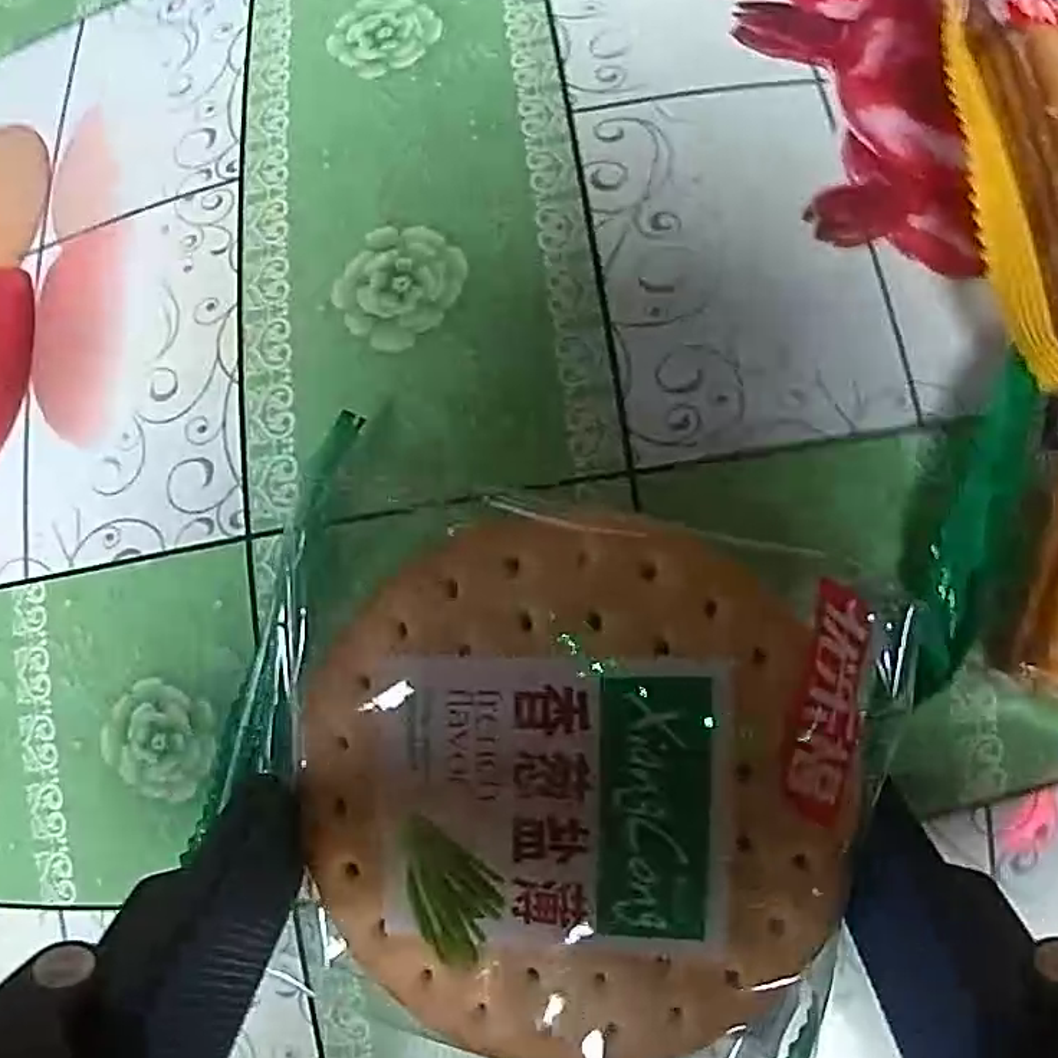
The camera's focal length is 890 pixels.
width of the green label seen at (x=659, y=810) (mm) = 13
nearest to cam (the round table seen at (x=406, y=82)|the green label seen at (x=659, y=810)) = green label
